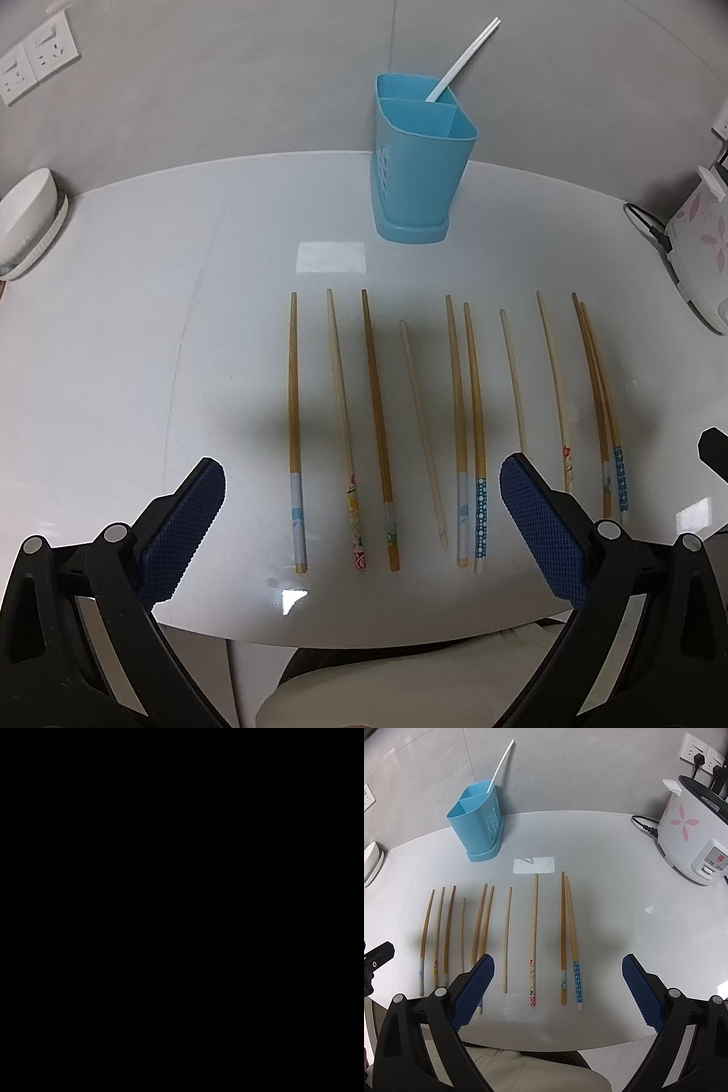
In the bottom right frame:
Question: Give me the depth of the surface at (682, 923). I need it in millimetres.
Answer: I'd estimate 275 millimetres.

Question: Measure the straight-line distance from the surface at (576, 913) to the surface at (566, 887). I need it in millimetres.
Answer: roughly 56 millimetres

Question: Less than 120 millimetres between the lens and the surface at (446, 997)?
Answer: Yes.

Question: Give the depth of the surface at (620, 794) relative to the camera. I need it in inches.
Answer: About 14 inches.

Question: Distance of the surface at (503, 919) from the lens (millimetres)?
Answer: 306 millimetres.

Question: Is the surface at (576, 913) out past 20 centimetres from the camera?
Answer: Yes.

